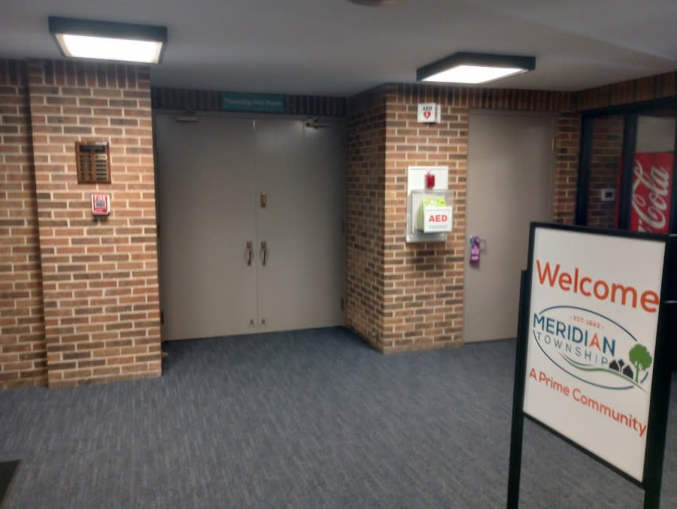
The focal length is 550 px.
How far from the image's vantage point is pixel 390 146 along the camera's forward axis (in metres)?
5.19

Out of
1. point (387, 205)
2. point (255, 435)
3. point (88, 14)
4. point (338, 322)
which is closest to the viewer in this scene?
point (88, 14)

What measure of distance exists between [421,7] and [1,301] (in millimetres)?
3930

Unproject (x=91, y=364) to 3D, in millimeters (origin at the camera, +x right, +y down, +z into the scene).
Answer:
(-2057, 914, 4559)

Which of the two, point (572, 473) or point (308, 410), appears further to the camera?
point (308, 410)

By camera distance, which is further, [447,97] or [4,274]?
[447,97]

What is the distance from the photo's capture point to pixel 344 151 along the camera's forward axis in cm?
620

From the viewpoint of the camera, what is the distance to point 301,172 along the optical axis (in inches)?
240

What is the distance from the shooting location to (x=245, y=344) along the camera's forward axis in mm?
5762

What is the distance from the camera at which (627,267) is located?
5.90 ft

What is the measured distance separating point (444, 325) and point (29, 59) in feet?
14.2

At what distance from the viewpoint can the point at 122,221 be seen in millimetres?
4484

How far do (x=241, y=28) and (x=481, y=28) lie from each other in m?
1.43

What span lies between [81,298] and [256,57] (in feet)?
7.82

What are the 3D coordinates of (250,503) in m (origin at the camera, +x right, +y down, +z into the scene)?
(-0.47, 1.34, 2.94)

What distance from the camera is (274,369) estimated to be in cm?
502

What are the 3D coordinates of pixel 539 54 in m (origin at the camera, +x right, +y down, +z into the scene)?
(1.45, -1.44, 3.94)

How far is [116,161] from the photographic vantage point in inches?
174

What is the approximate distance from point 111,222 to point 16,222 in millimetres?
758

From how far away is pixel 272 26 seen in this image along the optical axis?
10.5ft

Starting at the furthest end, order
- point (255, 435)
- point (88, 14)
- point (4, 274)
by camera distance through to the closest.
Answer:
point (4, 274), point (255, 435), point (88, 14)

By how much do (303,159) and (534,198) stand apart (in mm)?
2530

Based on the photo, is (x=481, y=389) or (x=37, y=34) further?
(x=481, y=389)
